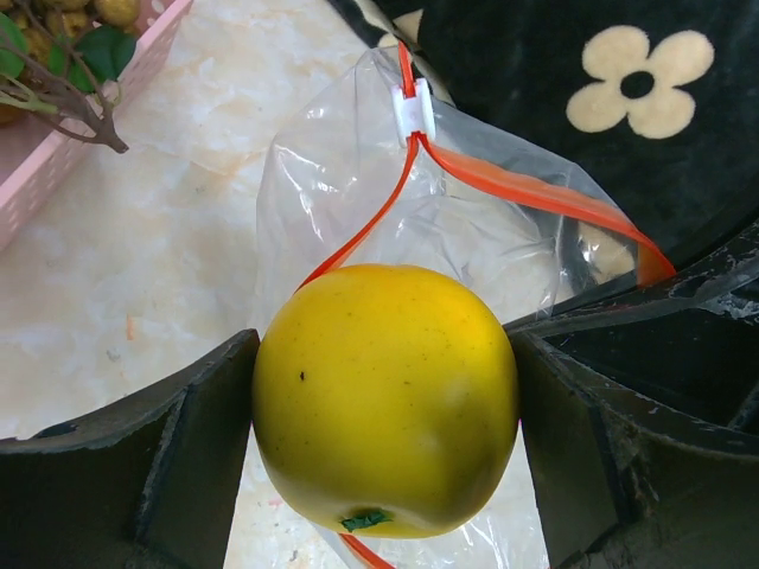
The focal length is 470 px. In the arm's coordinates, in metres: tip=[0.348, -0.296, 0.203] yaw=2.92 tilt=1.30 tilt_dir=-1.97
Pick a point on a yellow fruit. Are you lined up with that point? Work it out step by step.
Yellow fruit: at (386, 372)
Spot straight below the gripper: (388, 344)
Gap right in the image ≈ -0.022 m
Gap up in the image ≈ -0.017 m
Image right, in the arm's axes = (cos(yaw), sin(yaw)) = (cos(2.92), sin(2.92)) = (-0.976, 0.220)
Image up, in the arm's axes = (-sin(yaw), cos(yaw)) = (-0.220, -0.976)
Move = gap right · image right + gap up · image up = -0.022 · (-0.976, 0.220) + (-0.017) · (-0.220, -0.976) = (0.025, 0.012) m
Goal = tip + move = (0.348, -0.296) + (0.025, 0.012) = (0.373, -0.284) m
Length of the move = √(0.025² + 0.012²) = 0.028 m
Lined up (within 0.02 m)? 0.028 ≥ 0.02, so no
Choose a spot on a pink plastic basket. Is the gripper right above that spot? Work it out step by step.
Pink plastic basket: at (38, 157)
Spot straight below the gripper: (388, 344)
Gap right in the image ≈ -0.120 m
Gap up in the image ≈ 0.085 m
Image right, in the arm's axes = (cos(yaw), sin(yaw)) = (cos(2.92), sin(2.92)) = (-0.976, 0.220)
Image up, in the arm's axes = (-sin(yaw), cos(yaw)) = (-0.220, -0.976)
Move = gap right · image right + gap up · image up = -0.120 · (-0.976, 0.220) + 0.085 · (-0.220, -0.976) = (0.098, -0.109) m
Goal = tip + move = (0.348, -0.296) + (0.098, -0.109) = (0.446, -0.405) m
Length of the move = √(0.098² + (-0.109)²) = 0.147 m
Lined up (within 0.02 m)? 0.147 ≥ 0.02, so no
